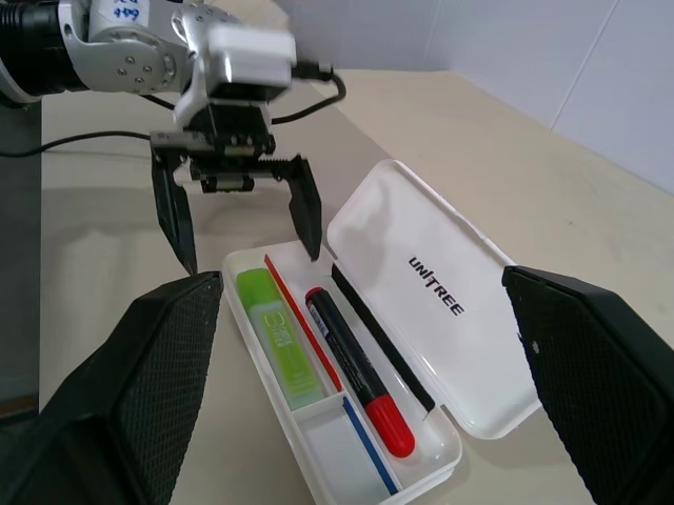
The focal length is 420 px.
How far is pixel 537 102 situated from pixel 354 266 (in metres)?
0.582

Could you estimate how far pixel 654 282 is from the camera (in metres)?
0.426

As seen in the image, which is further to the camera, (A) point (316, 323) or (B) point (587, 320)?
(A) point (316, 323)

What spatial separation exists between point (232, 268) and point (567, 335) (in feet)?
0.887

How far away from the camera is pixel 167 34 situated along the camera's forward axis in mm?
265

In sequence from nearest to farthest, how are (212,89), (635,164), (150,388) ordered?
1. (150,388)
2. (212,89)
3. (635,164)

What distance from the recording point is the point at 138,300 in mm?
76

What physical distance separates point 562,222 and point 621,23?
1.101ft

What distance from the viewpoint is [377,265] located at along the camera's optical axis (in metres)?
0.312

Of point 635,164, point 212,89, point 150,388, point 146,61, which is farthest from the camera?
point 635,164

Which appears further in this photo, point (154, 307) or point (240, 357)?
point (240, 357)

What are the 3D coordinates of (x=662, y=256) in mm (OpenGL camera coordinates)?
(378, -4, -465)

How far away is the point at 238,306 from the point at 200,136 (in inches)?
4.57

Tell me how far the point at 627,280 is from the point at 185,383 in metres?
0.479

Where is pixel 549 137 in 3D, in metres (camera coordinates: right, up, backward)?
(0.360, 0.191, -0.678)

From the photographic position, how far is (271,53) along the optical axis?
0.678 feet

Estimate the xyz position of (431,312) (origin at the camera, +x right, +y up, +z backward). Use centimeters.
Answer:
(6.6, -4.0, -27.5)

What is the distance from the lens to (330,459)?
0.234 m

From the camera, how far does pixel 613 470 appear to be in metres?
0.064

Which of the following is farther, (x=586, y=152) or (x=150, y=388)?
(x=586, y=152)

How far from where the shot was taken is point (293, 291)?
32.2 cm

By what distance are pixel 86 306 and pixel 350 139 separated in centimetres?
36.8

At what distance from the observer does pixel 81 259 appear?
1.022 feet
